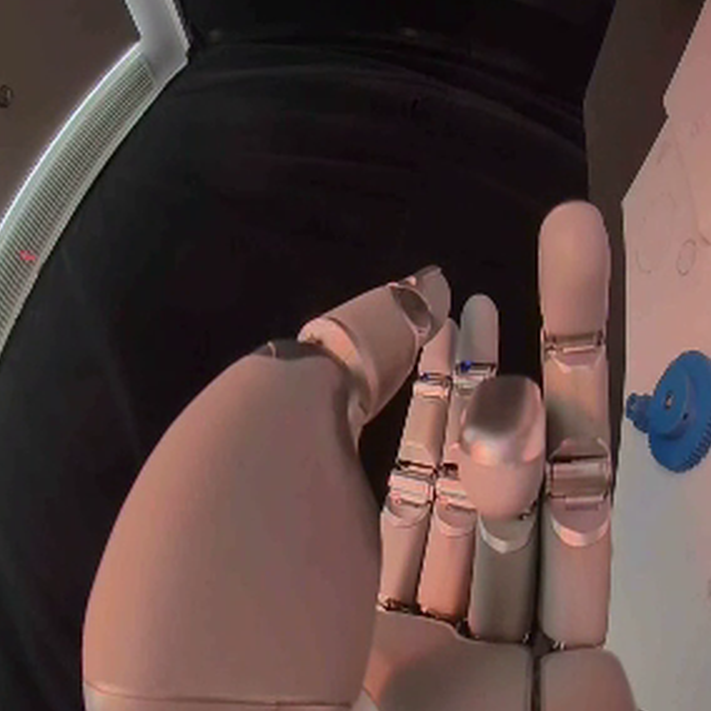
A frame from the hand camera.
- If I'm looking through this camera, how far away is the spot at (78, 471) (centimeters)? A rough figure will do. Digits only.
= 70
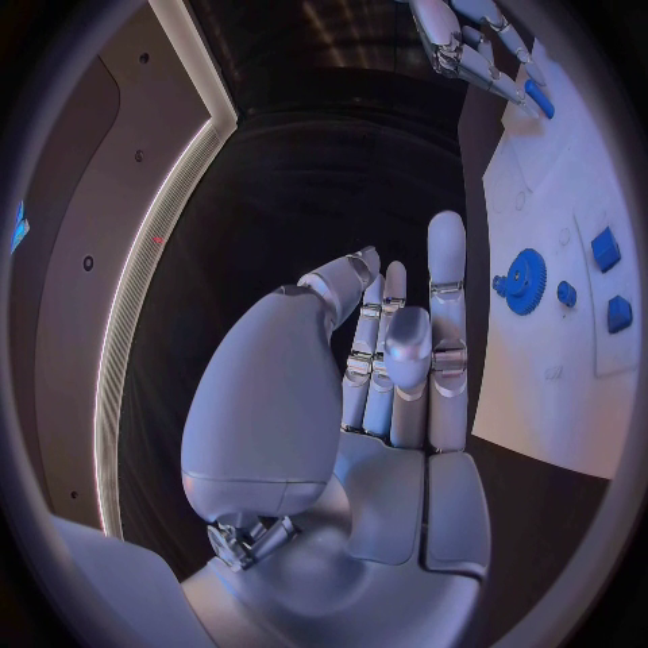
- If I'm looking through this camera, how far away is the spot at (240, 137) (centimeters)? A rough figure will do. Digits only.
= 114
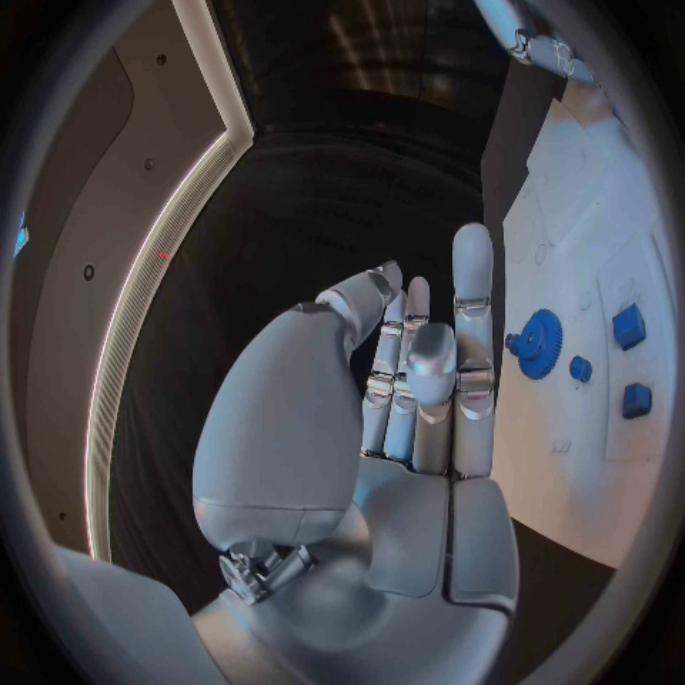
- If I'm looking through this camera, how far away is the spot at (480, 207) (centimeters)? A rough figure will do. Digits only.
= 66
